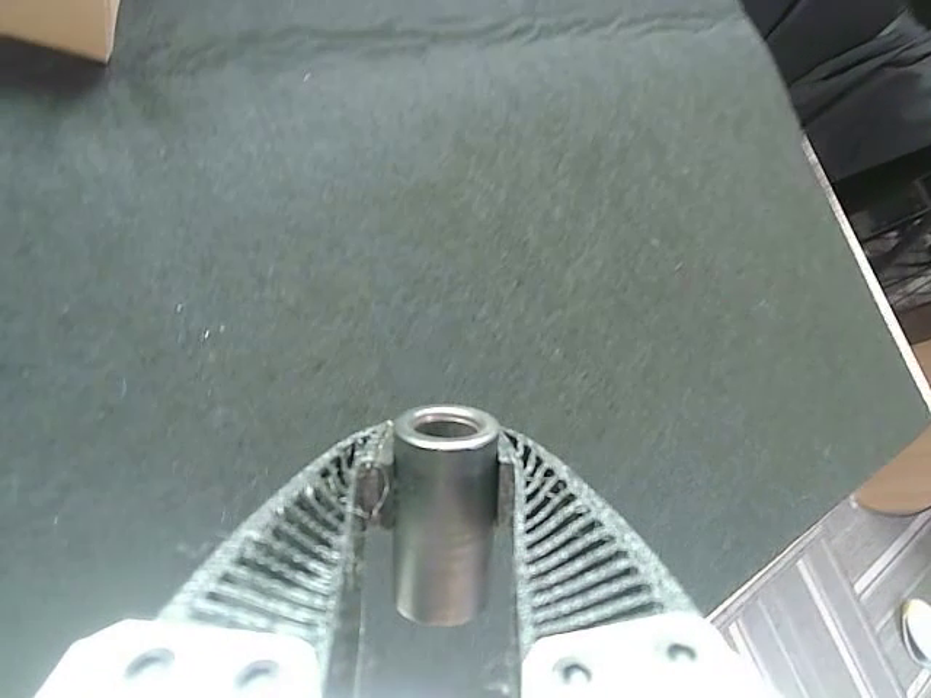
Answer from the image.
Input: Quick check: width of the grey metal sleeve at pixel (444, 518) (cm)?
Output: Around 2.0 cm, I'd say.
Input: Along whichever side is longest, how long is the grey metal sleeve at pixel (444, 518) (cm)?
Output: Probably 4.3 cm.
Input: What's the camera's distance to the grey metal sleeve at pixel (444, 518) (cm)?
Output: About 12.3 cm from the camera.
